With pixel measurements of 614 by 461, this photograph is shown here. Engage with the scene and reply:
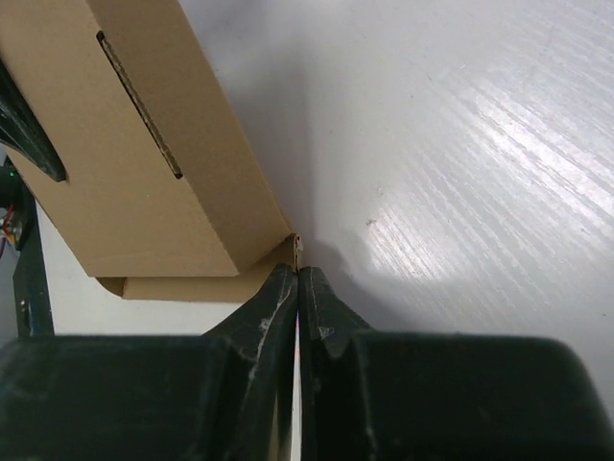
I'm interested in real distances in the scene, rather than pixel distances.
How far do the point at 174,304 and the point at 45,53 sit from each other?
0.503ft

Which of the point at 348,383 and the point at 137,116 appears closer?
the point at 348,383

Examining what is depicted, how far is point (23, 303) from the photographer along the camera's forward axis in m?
0.500

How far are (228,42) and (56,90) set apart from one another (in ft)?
0.341

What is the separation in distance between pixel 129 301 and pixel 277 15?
0.743 ft

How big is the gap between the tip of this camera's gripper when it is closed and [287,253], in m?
0.015

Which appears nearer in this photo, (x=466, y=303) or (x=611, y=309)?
(x=611, y=309)

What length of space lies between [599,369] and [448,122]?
3.33 inches

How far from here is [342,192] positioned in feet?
0.518

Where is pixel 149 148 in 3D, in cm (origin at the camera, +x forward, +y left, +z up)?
(13.7, 5.7, 2.9)

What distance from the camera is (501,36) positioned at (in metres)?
0.120

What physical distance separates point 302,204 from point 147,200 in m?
0.067

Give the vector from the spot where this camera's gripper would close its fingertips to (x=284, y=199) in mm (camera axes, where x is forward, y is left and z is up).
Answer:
(32, 7, 32)

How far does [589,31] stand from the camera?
104mm

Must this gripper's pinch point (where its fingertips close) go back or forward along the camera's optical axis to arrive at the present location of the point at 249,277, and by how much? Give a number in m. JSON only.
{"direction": "forward", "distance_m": 0.036}

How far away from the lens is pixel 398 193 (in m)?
0.140

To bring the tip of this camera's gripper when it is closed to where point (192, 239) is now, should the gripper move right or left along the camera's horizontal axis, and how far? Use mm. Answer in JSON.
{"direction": "left", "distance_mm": 43}

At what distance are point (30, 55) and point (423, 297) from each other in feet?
0.613

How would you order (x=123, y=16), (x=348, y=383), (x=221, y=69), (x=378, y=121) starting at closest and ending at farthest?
1. (x=348, y=383)
2. (x=123, y=16)
3. (x=378, y=121)
4. (x=221, y=69)

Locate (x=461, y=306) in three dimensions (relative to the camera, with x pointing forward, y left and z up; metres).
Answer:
(0.122, -0.051, -0.026)

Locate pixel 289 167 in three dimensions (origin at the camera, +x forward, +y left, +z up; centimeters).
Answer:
(18.1, 0.7, 2.9)

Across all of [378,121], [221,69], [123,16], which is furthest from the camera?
[221,69]

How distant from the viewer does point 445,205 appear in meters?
0.128

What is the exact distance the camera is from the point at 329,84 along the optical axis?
0.551ft

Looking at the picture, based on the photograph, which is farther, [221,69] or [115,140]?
[221,69]

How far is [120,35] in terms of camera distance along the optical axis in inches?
4.74

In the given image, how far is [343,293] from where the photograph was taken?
0.503 ft
